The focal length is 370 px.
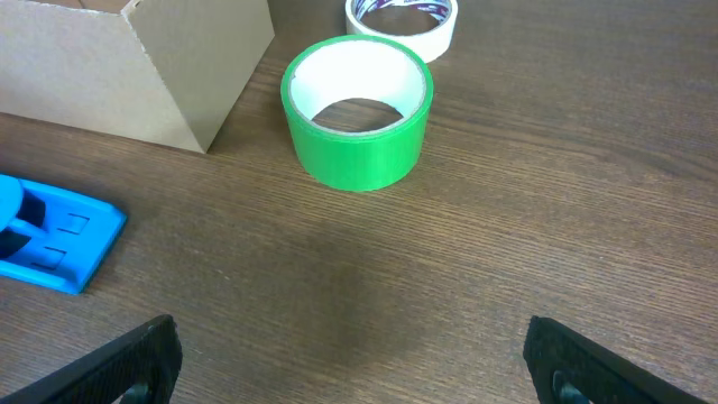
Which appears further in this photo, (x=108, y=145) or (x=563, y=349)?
(x=108, y=145)

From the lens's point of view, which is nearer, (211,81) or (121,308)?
(121,308)

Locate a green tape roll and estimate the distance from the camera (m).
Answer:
(359, 112), 0.270 m

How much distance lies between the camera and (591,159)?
0.806 ft

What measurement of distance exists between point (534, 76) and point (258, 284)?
0.26 metres

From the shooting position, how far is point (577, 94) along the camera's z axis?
0.904 ft

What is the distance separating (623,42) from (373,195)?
263 mm

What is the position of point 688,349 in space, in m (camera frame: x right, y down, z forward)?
(0.171, 0.076, 0.186)

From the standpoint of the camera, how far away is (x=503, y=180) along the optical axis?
0.783 feet

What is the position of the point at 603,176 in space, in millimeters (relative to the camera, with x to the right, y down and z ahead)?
(164, -16, 239)

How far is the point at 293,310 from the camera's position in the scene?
7.85 inches

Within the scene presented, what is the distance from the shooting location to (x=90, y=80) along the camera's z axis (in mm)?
214

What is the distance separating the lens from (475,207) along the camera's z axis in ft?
0.75

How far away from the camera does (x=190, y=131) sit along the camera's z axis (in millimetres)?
233

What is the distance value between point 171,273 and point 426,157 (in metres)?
0.18

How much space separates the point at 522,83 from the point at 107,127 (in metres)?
0.31

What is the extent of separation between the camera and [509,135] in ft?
0.84

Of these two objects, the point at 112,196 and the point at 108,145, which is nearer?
the point at 112,196
